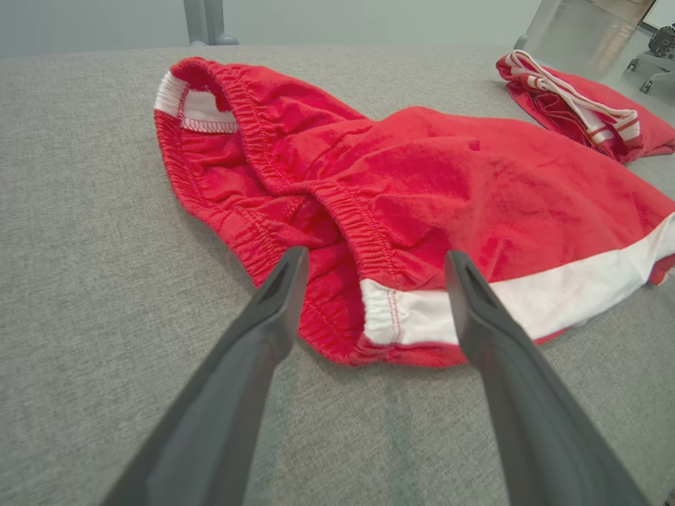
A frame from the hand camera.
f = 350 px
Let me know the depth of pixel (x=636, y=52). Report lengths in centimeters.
Around 204.7 cm.
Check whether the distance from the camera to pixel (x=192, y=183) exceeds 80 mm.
Yes.
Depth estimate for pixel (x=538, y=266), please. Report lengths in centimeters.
I'd say 16.1 cm.
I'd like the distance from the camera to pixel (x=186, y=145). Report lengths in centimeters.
Around 19.1 cm.
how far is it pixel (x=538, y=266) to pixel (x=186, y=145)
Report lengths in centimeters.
Around 19.5 cm.
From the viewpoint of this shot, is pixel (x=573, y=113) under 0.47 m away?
Yes.
